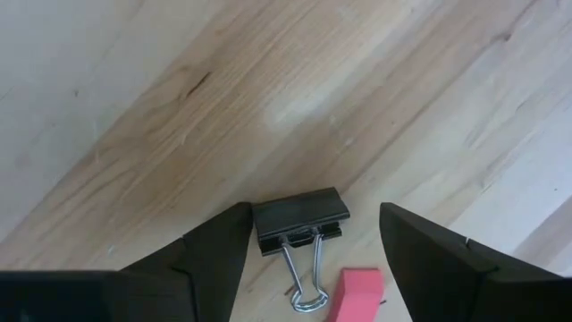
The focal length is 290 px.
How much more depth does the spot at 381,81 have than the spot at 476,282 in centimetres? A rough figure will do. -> 3 centimeters
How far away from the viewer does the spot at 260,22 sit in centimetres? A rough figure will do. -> 8 centimeters
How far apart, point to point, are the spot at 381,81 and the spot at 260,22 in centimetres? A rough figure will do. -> 4 centimeters
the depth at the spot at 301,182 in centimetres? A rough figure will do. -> 9 centimeters
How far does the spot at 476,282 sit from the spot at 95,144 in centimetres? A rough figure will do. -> 10 centimeters
